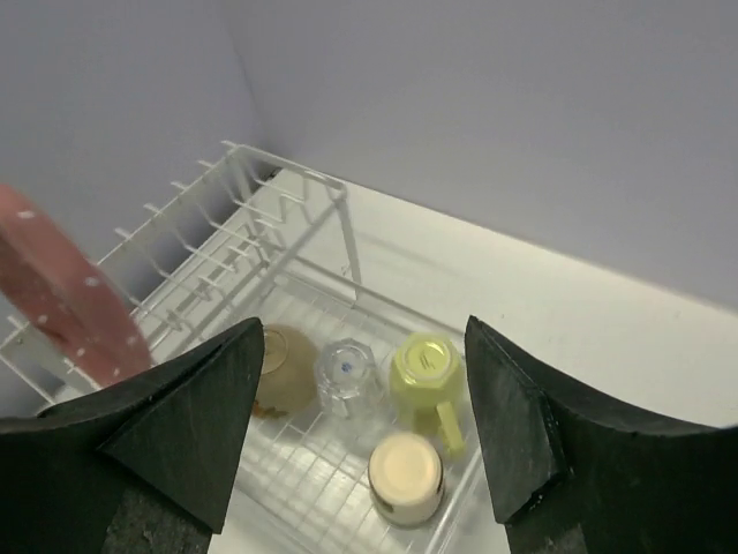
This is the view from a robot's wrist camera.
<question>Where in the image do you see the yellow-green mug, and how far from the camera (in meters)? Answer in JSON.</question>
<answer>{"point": [426, 369], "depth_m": 0.429}</answer>
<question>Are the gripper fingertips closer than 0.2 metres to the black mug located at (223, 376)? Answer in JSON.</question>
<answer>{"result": null}</answer>
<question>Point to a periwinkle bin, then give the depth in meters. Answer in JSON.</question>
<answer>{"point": null, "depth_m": null}</answer>
